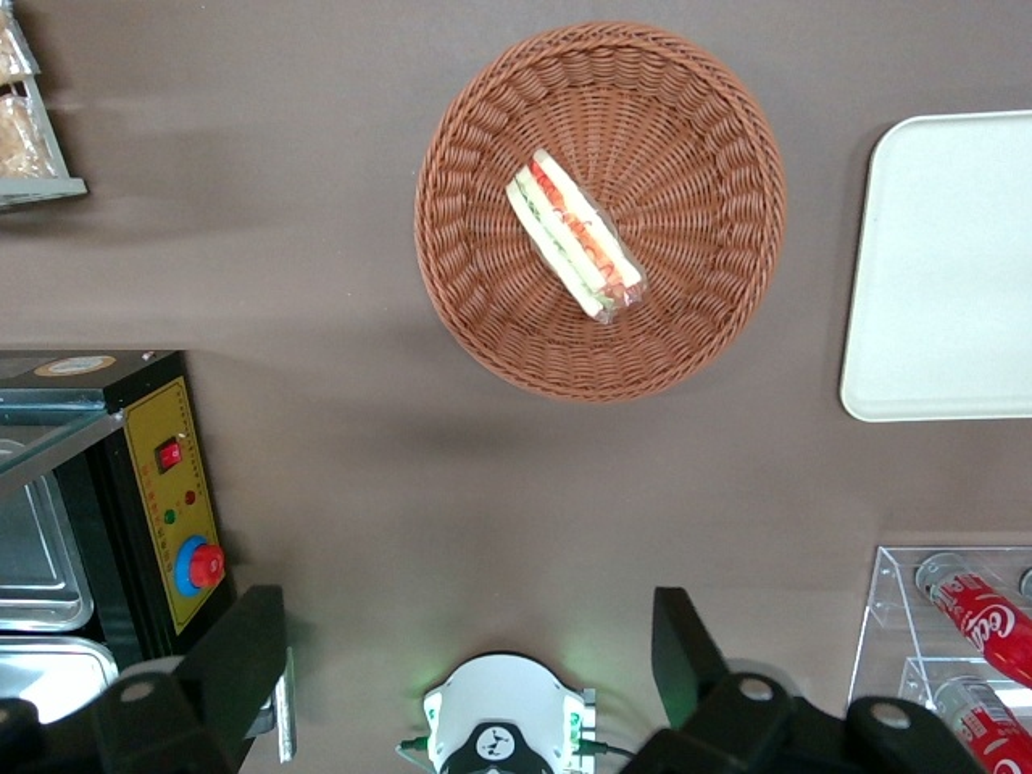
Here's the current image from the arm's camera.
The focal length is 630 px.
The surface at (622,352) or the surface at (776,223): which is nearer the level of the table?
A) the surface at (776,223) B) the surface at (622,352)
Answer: B
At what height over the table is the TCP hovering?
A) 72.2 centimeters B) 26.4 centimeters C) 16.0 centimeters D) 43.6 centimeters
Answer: D
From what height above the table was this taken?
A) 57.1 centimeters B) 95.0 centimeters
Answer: A
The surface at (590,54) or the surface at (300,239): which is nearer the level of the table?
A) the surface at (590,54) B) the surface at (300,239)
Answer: B
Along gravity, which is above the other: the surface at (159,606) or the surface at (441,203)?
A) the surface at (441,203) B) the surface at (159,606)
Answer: B
